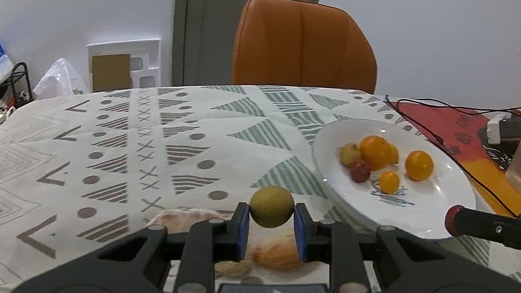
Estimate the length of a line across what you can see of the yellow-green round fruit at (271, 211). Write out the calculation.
True span ≈ 2.3 cm
Opposite edges: (271, 186), (271, 227)
Span in the image = 227 - 186 = 41 px
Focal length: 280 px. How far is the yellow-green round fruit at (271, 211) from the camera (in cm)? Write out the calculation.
Distance from the camera = focal length · true span / span in the image = 280 · 2.3 / 41 = 15.7 cm
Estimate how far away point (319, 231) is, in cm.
10.7
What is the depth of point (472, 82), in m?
0.733
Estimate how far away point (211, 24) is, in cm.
147.3
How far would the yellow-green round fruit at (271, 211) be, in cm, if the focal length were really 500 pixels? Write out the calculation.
Distance from the camera = focal length · true span / span in the image = 500 · 2.3 / 41 = 28.0 cm
